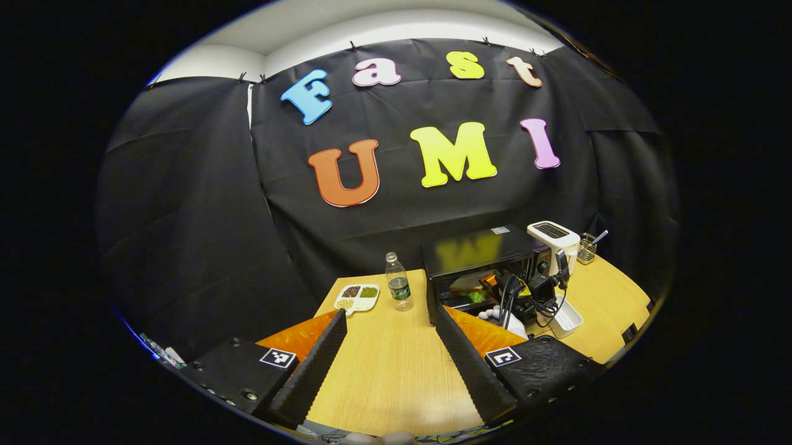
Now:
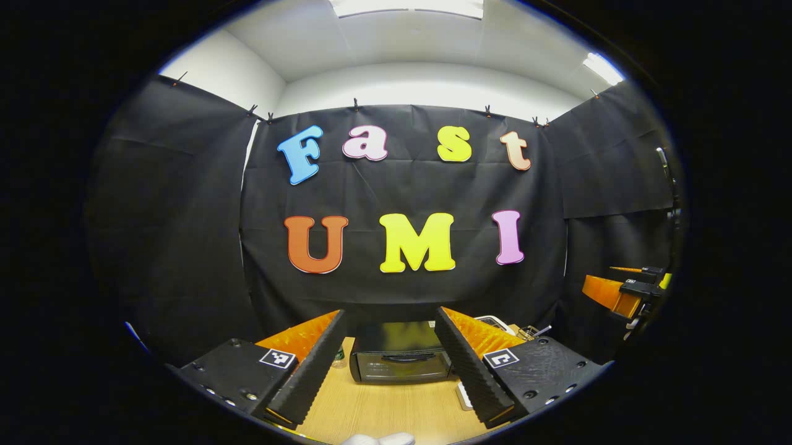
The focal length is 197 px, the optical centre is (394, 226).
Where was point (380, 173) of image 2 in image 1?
[399, 94]
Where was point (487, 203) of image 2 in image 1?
[512, 112]
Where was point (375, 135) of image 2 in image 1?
[383, 64]
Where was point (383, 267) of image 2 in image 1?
[425, 182]
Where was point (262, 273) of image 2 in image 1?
[296, 222]
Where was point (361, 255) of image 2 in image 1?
[399, 174]
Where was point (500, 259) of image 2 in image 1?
[538, 164]
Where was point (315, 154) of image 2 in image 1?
[325, 92]
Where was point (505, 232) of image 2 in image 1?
[536, 137]
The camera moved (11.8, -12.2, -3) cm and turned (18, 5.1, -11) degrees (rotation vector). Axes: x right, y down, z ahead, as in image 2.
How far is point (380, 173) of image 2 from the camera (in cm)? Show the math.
Same point in image 1: (399, 94)
Lens distortion: too large to triangulate
Estimated depth ~ 87.1 cm
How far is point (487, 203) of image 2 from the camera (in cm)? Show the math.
Same point in image 1: (512, 112)
Lens distortion: too large to triangulate
Estimated depth ~ 86.1 cm
